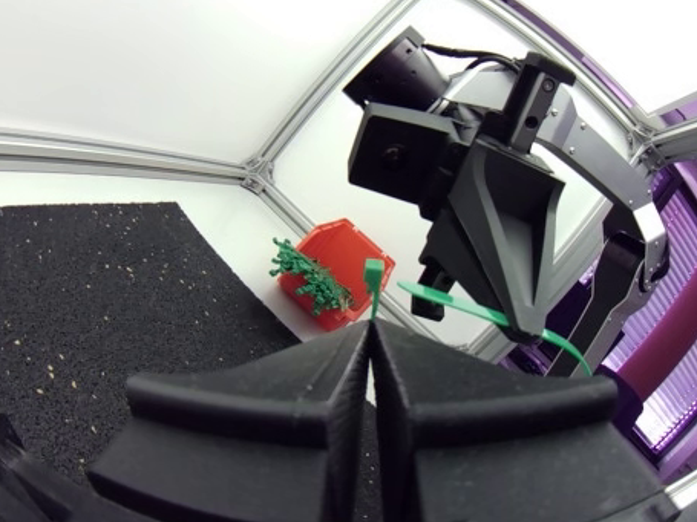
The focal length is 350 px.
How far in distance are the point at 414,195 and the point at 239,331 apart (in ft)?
0.961

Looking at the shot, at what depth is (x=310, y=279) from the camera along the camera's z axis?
442 millimetres

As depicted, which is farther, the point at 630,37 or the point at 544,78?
the point at 630,37

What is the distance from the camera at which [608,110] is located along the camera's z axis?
2.007 feet

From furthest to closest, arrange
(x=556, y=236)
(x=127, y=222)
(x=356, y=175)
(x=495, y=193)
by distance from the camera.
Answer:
(x=556, y=236) > (x=127, y=222) > (x=356, y=175) > (x=495, y=193)

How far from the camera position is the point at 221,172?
2.311ft

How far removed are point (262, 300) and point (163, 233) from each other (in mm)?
176

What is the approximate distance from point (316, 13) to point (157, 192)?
18.39 inches

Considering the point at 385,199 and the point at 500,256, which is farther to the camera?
the point at 385,199

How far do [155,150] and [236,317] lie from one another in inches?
13.74

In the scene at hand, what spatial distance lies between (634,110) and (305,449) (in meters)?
0.941

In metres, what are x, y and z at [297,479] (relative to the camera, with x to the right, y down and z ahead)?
(-0.006, 0.025, 0.033)

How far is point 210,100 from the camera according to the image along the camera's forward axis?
1.852 feet

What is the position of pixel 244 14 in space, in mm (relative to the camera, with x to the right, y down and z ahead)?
(-181, -401, 450)

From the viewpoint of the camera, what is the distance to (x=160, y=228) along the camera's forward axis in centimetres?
42.6

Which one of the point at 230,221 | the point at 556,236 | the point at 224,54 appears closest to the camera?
the point at 224,54

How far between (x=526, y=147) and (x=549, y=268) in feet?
0.206

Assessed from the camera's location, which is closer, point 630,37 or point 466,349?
point 630,37

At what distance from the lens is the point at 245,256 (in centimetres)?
57.5

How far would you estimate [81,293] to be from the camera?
25.5cm

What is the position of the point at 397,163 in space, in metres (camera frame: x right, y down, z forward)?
(0.026, -0.052, 0.179)

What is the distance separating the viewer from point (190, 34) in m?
0.406

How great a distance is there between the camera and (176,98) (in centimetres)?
49.4
